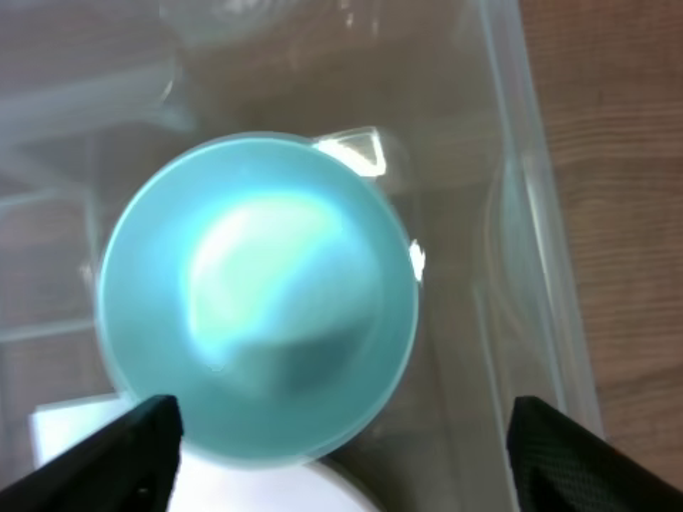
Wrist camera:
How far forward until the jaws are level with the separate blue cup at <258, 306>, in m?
Approx. 0.11 m.
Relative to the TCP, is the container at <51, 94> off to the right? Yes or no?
No.
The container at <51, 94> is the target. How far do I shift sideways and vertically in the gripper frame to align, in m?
Left: 0.17 m / up: 0.05 m.
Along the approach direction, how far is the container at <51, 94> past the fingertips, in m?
Approx. 0.20 m.
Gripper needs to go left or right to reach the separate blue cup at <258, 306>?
Left.
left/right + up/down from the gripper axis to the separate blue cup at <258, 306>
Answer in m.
Left: 0.04 m / down: 0.04 m.
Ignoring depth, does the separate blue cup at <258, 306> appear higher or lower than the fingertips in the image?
Higher.
